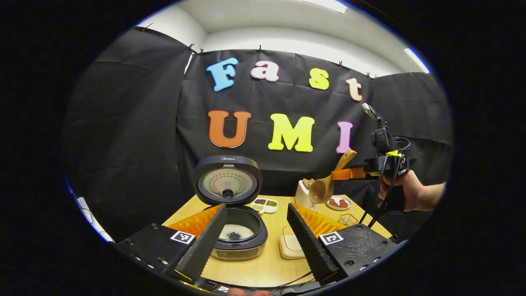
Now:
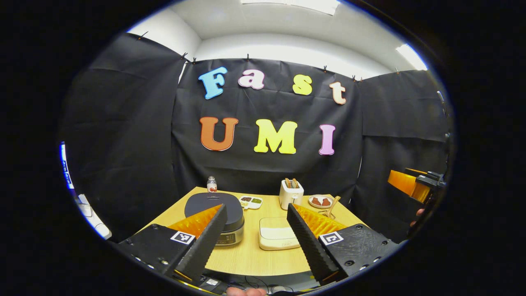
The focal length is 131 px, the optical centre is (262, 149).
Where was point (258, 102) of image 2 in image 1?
[272, 96]
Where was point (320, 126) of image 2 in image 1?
[338, 123]
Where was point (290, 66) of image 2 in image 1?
[305, 59]
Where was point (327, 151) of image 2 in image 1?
[345, 149]
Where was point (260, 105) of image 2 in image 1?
[275, 99]
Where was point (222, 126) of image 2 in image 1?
[233, 120]
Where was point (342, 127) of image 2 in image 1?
[359, 125]
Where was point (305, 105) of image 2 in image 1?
[322, 100]
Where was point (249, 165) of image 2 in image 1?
[262, 164]
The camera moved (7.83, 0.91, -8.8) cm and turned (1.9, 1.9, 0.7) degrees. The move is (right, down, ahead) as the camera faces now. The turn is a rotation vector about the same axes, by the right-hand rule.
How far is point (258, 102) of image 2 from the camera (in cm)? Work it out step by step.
Same point in image 1: (272, 96)
Lens distortion: too large to triangulate
Depth ≈ 101.7 cm
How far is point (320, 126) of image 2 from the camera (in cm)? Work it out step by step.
Same point in image 1: (338, 123)
Lens distortion: too large to triangulate
Depth ≈ 101.7 cm
